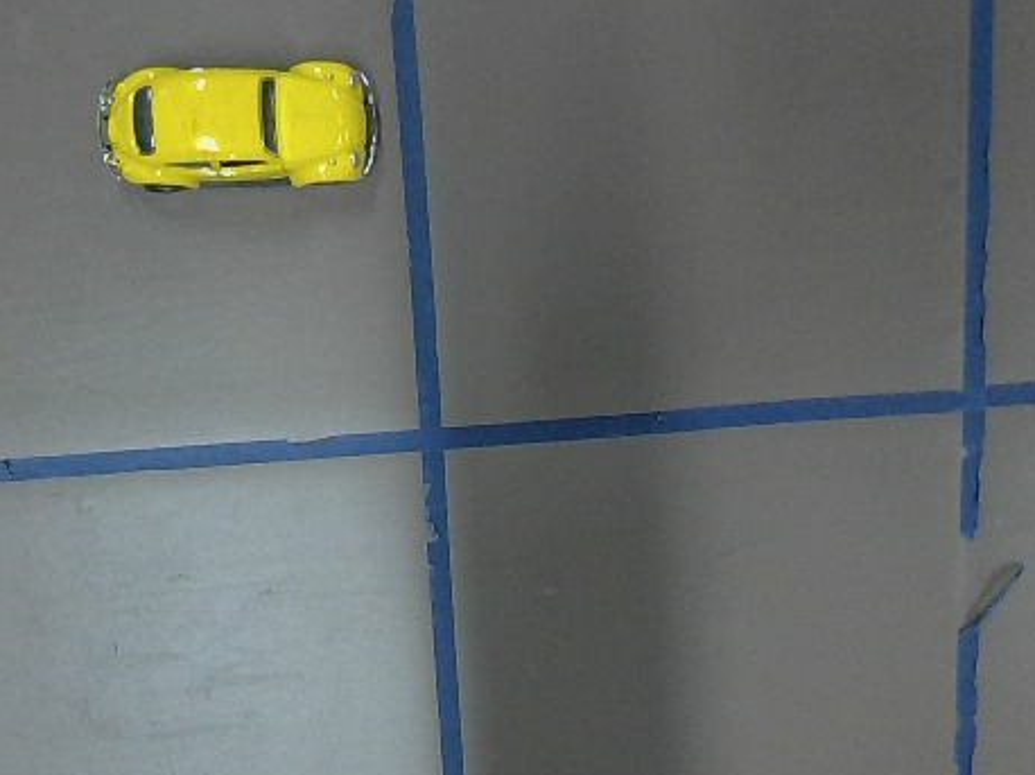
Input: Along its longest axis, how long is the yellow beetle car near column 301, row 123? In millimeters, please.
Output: 115 millimeters
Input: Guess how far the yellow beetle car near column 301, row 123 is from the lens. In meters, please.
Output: 0.421 meters
